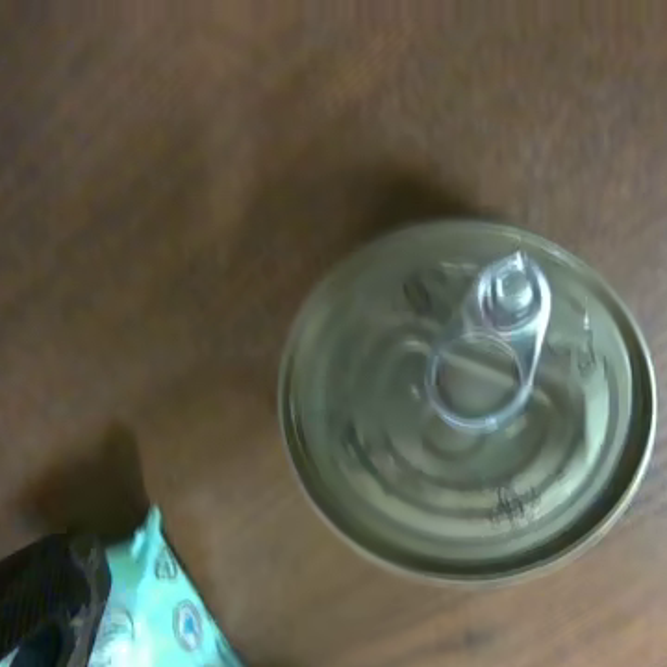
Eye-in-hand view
How far left or right of the fingertips is the can? A rough figure will do. 1 cm right
how much further forward from fingertips to the can
A rough figure will do. 3 cm
Along the gripper frame's vertical axis, how far is the can from where the gripper points? A rough figure will do. 1 cm up
